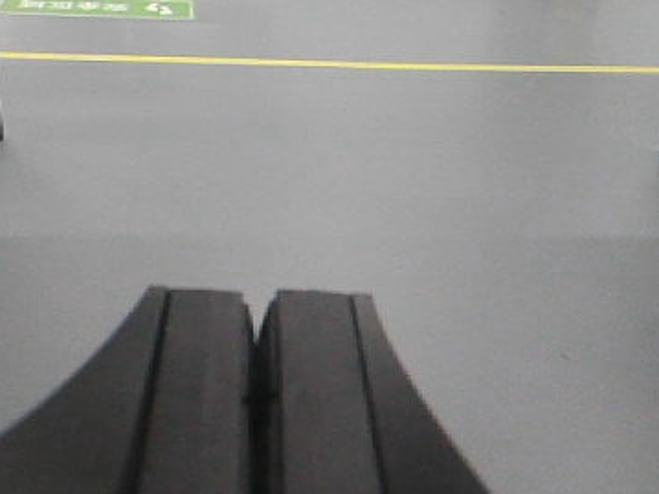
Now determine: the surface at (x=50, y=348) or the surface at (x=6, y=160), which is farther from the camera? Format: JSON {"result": "surface at (x=6, y=160)"}
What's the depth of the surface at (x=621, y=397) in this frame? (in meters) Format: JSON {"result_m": 1.65}
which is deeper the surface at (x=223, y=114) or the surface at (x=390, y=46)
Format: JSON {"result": "surface at (x=390, y=46)"}
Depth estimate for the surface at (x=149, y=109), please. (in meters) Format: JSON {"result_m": 2.59}
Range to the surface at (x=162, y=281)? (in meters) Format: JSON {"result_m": 1.81}
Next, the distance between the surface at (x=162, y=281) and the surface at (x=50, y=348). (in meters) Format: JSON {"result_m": 0.29}
